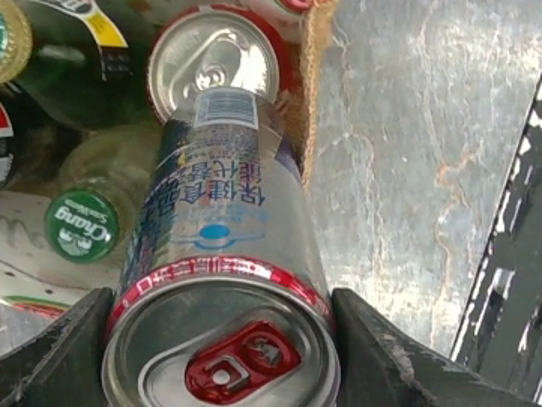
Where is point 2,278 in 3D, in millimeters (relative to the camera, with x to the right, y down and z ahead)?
(-112, 31, 236)

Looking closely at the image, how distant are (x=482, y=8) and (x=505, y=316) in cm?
18.7

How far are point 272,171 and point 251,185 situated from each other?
0.051 ft

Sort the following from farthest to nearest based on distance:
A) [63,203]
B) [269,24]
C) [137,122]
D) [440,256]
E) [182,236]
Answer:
[440,256]
[137,122]
[269,24]
[63,203]
[182,236]

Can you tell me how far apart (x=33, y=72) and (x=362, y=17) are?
0.209 metres

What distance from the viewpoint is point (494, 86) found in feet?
1.163

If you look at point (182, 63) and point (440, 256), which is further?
point (440, 256)

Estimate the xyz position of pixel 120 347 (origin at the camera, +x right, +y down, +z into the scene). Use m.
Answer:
(-0.032, 0.030, 0.121)

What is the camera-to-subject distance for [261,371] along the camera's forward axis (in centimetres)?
12.2

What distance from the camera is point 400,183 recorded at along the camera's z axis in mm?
364

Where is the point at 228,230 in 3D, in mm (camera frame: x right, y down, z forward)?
(-10, 6, 131)

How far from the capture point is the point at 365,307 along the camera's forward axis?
12.6 cm

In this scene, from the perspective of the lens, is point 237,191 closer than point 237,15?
Yes

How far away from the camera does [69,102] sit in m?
0.234

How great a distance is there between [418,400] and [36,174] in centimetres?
26.1

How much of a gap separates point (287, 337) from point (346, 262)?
25.3 cm

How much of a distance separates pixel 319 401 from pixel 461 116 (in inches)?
10.61

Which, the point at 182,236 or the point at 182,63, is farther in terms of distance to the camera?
the point at 182,63

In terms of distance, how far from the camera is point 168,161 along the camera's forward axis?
0.572ft

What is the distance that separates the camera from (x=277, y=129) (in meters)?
0.204

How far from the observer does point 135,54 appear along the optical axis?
0.258 metres

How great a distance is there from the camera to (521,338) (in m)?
0.377

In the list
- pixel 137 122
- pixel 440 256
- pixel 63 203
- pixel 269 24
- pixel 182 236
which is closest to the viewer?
pixel 182 236
